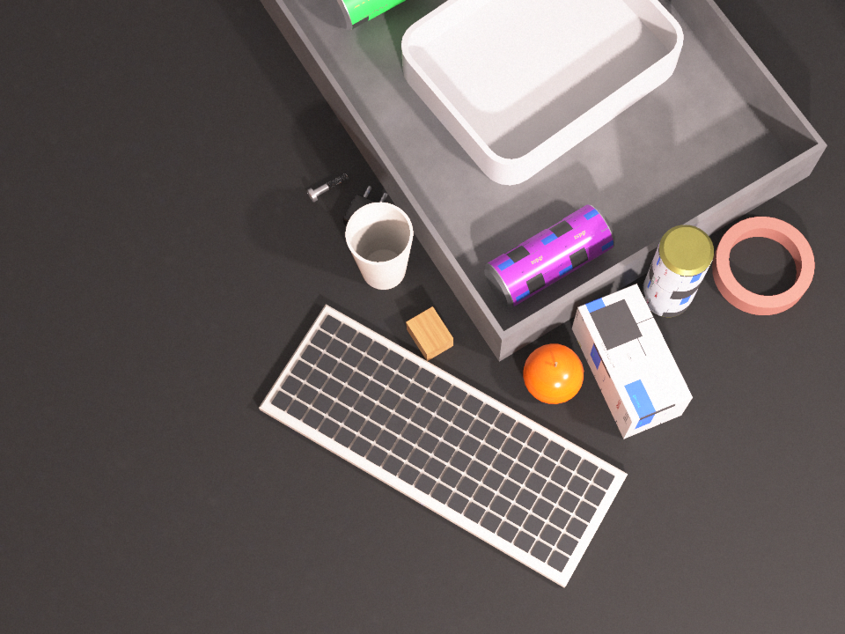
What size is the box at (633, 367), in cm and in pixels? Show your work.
Real span ~ 13.8 cm
Edges: (601, 298), (660, 423)
Apparent span = sqrt((660 - 601)**2 + (423 - 298)**2) = 138 px
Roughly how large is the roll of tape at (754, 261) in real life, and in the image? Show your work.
Real span ~ 10.1 cm
Edges: (719, 244), (807, 288)
Apparent span = sqrt((807 - 719)**2 + (288 - 244)**2) = 98 px
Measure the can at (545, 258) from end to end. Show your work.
Real span ~ 14.0 cm
Edges: (492, 290), (608, 221)
Apparent span = sqrt((608 - 492)**2 + (290 - 221)**2) = 135 px
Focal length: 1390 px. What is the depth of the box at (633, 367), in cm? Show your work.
Depth = focal length * real span / apparent span = 1390 * 13.8 / 138 = 139.0 cm
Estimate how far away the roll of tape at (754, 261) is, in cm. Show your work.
Depth = focal length * real span / apparent span = 1390 * 10.1 / 98 = 143.3 cm
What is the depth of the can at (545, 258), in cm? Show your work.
Depth = focal length * real span / apparent span = 1390 * 14.0 / 135 = 144.1 cm
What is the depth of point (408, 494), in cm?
139.3
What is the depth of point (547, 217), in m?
1.497
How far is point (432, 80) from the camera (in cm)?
154.8
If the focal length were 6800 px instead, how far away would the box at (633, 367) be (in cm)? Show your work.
Depth = focal length * real span / apparent span = 6800 * 13.8 / 138 = 680.0 cm
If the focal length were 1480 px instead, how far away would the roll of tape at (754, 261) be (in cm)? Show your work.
Depth = focal length * real span / apparent span = 1480 * 10.1 / 98 = 152.5 cm
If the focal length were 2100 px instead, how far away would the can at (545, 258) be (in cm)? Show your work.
Depth = focal length * real span / apparent span = 2100 * 14.0 / 135 = 217.8 cm
